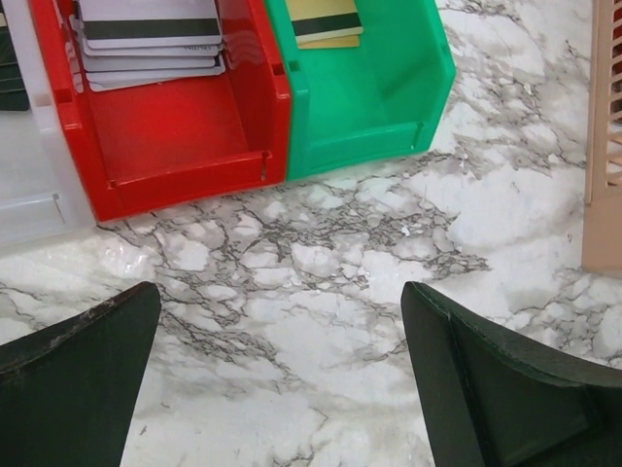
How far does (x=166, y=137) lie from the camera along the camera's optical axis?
0.290 metres

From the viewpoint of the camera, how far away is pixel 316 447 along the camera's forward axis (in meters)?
0.304

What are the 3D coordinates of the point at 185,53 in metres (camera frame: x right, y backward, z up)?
(-0.086, -0.287, 0.123)

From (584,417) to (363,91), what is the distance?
0.324 meters

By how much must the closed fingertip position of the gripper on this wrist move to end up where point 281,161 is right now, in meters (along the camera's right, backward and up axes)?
(-0.009, -0.125, 0.067)

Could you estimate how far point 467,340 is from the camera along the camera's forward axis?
0.094 meters

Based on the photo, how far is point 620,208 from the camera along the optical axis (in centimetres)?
39.1

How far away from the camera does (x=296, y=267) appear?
31.5cm

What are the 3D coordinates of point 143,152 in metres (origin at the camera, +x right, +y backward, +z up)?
(-0.114, -0.284, 0.055)

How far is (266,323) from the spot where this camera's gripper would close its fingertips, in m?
0.161

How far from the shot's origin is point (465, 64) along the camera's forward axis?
39.2cm

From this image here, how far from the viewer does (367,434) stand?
319 millimetres

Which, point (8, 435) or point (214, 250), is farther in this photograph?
point (214, 250)

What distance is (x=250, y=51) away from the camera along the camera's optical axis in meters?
0.257

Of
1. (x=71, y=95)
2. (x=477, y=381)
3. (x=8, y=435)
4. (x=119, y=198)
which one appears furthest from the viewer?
(x=119, y=198)

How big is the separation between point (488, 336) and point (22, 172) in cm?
28.2

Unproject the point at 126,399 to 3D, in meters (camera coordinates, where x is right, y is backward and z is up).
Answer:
(-0.053, -0.118, -0.047)

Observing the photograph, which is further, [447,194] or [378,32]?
[447,194]

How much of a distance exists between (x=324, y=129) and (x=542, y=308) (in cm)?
26.1

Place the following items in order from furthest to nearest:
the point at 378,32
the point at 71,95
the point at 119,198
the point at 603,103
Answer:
the point at 603,103
the point at 378,32
the point at 119,198
the point at 71,95

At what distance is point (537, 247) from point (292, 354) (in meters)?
0.256

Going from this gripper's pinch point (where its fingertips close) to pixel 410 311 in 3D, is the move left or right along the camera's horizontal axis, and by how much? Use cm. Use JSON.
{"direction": "right", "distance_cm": 4.3}

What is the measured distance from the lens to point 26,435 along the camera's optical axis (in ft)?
0.241

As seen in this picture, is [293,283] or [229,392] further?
[293,283]

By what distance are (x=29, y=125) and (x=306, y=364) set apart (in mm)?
245

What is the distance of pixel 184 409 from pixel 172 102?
0.210 metres

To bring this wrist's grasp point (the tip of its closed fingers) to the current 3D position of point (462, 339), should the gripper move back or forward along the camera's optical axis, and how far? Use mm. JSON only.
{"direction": "back", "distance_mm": 51}
